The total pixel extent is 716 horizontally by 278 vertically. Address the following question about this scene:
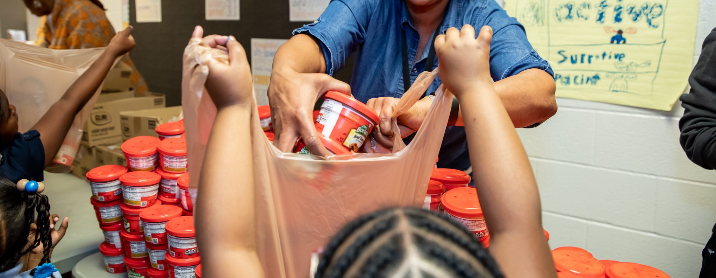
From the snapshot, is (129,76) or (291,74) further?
(129,76)

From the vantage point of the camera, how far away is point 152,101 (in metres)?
2.54

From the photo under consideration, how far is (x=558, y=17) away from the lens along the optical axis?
1944 mm

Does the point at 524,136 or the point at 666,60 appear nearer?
the point at 666,60

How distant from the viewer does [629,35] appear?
1820 millimetres

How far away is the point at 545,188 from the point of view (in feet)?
7.04

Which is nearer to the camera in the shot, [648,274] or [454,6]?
[648,274]

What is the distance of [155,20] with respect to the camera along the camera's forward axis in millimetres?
3758

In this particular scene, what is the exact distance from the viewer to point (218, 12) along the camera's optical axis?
321 cm

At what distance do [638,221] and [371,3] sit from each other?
60.4 inches

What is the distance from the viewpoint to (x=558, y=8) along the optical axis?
194 cm

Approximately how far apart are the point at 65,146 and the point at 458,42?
1604 mm

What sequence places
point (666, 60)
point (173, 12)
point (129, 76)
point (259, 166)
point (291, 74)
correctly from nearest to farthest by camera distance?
1. point (259, 166)
2. point (291, 74)
3. point (666, 60)
4. point (129, 76)
5. point (173, 12)

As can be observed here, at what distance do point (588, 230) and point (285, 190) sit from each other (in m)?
1.77

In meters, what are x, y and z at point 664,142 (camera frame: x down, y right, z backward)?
(0.01, 1.24, -1.84)

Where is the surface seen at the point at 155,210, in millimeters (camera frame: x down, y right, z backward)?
(194, -550, -1239)

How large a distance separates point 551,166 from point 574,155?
11cm

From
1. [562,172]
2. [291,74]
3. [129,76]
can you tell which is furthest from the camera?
[129,76]

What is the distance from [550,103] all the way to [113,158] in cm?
184

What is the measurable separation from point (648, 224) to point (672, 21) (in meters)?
0.83

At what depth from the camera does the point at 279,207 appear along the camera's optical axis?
0.82 m

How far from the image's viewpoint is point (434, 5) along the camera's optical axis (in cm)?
125

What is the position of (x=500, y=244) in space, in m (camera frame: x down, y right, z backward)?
(0.14, 0.19, -0.60)
